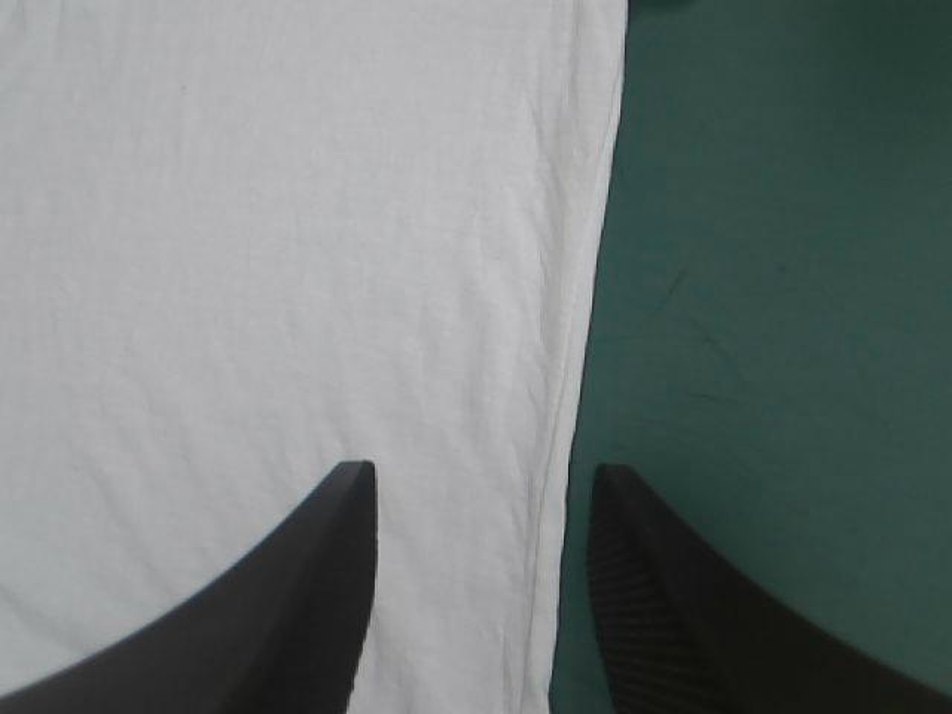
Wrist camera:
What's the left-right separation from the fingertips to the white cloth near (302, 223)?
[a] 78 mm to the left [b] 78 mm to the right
a
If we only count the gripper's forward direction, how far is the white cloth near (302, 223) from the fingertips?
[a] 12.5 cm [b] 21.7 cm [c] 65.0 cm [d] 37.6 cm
b
